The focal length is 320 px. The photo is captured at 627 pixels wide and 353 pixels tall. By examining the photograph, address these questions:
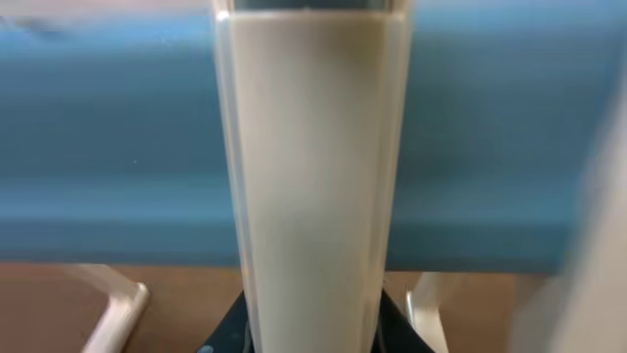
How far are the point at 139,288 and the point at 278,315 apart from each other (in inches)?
13.14

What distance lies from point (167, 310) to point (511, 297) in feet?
1.146

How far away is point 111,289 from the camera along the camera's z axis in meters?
0.305

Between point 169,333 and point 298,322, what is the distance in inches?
12.04

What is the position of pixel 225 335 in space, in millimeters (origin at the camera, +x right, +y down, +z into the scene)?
(-17, 31, 63)

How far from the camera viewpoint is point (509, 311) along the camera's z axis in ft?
1.014

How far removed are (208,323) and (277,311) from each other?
294 mm

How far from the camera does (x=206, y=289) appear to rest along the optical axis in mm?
344

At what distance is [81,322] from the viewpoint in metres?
0.321

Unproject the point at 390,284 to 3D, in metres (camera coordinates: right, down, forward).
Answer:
(0.083, 0.111, 0.338)

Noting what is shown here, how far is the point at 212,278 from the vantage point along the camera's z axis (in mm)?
354

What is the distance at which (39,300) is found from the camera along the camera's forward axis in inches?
13.53

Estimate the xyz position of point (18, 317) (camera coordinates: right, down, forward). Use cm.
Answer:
(-30.3, 14.2, 32.9)

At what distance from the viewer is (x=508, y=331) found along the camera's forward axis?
29.4 centimetres

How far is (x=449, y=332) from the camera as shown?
0.295 meters

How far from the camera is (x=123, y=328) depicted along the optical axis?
0.300 meters
